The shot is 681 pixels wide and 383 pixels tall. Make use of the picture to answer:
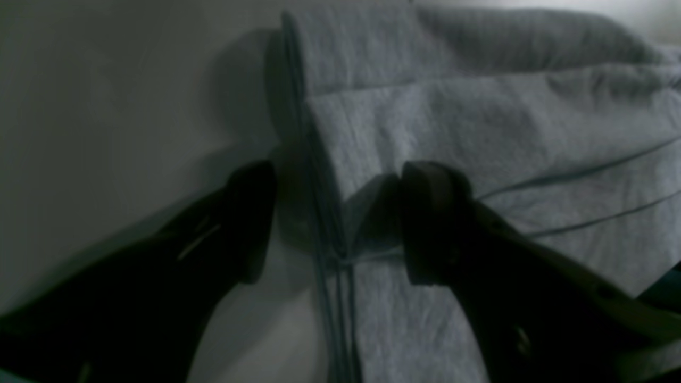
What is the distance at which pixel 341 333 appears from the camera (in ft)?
0.44

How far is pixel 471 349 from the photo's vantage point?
0.537ft

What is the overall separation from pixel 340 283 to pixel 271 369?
1.88 inches

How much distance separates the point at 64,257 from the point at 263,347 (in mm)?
80

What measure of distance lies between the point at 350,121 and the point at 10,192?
0.375 ft

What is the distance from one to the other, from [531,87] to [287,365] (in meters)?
0.18

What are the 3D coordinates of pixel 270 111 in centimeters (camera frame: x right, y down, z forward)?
(-3.0, -3.3, 11.4)

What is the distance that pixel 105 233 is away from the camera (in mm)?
100

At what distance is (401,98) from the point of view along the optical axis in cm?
12.4

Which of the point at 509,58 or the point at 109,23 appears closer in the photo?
the point at 109,23

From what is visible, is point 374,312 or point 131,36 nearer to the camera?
point 131,36

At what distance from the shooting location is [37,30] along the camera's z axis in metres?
0.09

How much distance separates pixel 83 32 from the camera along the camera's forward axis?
9.2cm

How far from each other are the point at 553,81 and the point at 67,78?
217mm

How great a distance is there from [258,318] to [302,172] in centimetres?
6.4

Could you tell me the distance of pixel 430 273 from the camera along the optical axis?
87 millimetres

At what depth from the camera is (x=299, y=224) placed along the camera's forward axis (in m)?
0.12

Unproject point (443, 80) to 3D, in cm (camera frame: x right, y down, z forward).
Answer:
(4.5, -5.3, 13.3)

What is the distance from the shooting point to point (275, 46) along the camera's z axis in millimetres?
112

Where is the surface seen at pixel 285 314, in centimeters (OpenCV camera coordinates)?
(-2.6, 5.2, 12.6)
